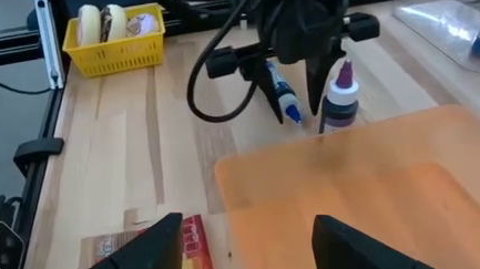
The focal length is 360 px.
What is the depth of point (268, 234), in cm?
34.6
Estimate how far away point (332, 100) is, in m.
0.35
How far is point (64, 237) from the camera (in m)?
0.36
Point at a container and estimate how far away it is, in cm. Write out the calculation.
Position in the image: (132, 53)
Endpoints: (66, 50), (164, 32)
Size in the image = sqrt((164 - 66)^2 + (50 - 32)^2) = 100 px
Physical size ≈ 14.8 cm
Depth = focal length * physical size / size in the image = 360 * 14.8 / 100 = 53.3 cm
